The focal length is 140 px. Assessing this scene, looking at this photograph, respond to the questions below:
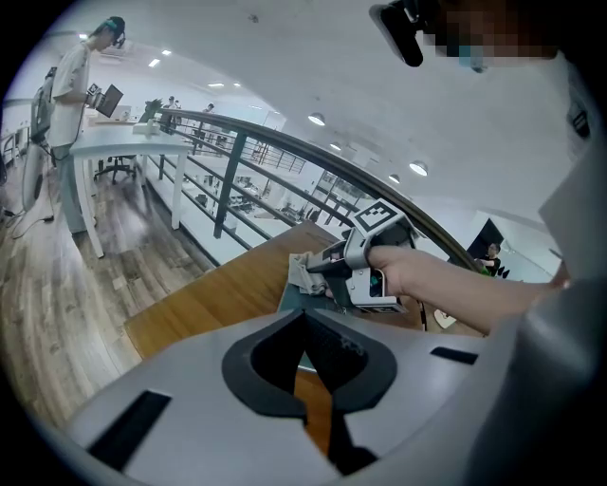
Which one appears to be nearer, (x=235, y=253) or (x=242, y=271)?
(x=242, y=271)

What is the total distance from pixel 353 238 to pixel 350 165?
0.506 meters

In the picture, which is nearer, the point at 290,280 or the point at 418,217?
the point at 290,280

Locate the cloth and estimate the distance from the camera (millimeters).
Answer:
(302, 271), 265 millimeters

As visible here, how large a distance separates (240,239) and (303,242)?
29.33 inches

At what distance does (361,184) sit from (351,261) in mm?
507

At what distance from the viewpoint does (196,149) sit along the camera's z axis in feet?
8.751

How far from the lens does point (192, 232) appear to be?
3.396ft

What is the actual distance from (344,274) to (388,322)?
0.658ft

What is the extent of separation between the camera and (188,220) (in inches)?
42.73

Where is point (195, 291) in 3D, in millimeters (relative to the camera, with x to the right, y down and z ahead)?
(-148, 72, 166)

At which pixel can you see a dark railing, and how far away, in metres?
[285,142], 0.624 metres

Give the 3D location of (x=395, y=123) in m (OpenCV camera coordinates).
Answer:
(2.438, -3.069, 2.752)

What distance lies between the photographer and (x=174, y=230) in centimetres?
103.4

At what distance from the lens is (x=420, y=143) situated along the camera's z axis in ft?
8.934

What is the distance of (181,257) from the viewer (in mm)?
898

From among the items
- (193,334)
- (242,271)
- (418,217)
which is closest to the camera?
(193,334)

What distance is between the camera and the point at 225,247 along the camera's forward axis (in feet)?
3.560

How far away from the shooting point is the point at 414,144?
9.500 feet
